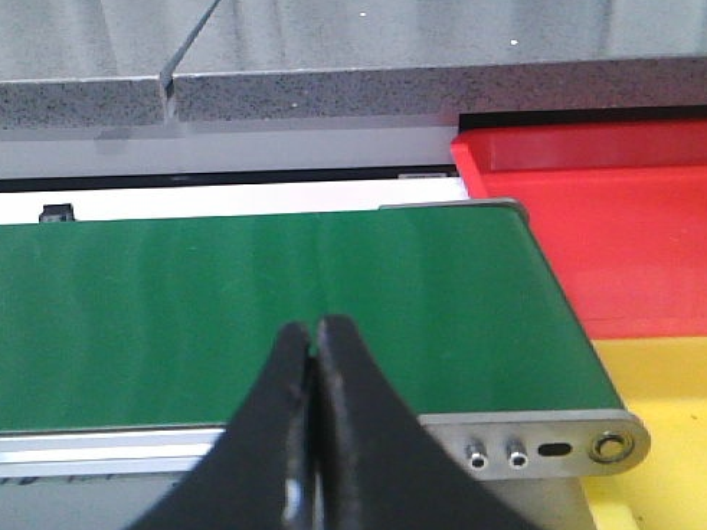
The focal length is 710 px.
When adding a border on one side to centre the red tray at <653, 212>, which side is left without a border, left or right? left
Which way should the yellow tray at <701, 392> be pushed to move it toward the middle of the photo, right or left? left
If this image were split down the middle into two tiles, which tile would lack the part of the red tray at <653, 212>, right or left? left
